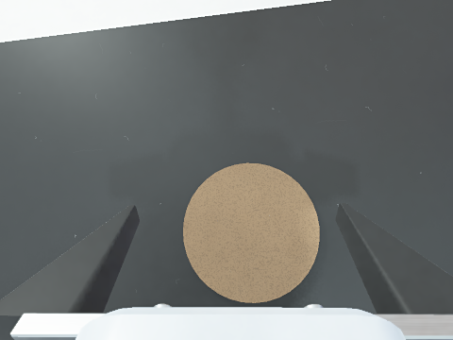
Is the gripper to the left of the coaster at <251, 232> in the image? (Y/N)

Y

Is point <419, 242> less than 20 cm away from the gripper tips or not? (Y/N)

Y

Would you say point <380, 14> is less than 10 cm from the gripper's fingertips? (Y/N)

N

